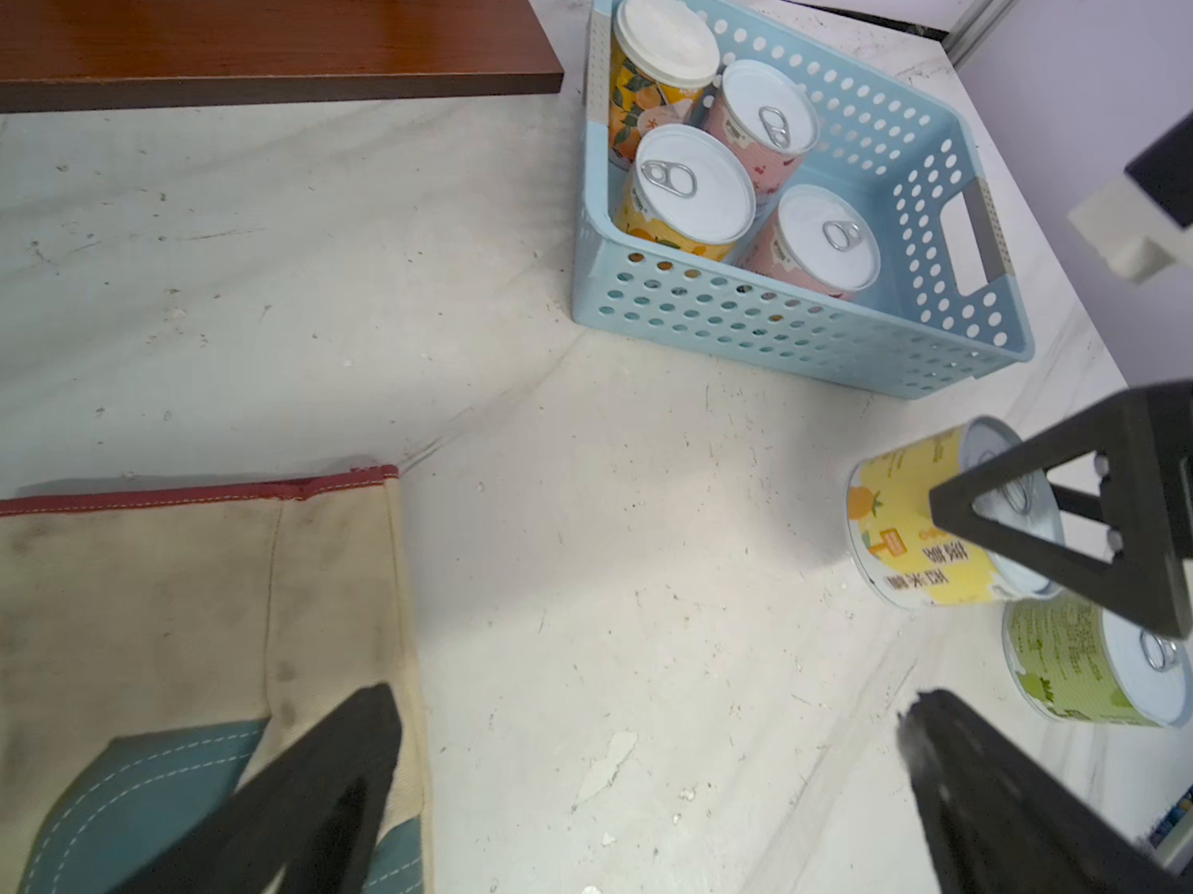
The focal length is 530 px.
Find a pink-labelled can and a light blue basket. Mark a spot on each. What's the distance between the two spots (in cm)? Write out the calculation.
Pink-labelled can: at (816, 250), depth ≈ 32.1 cm
Light blue basket: at (916, 335), depth ≈ 31.0 cm
Offset across the image ≈ 7.4 cm
Depth offset = 32.1 - 31.0 = 1.1 cm
Total distance = sqrt(offset across the image^2 + depth offset^2) = sqrt(7.4^2 + 1.1^2) = 7.5 cm
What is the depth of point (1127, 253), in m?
0.193
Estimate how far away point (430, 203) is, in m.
0.303
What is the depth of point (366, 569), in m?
0.214
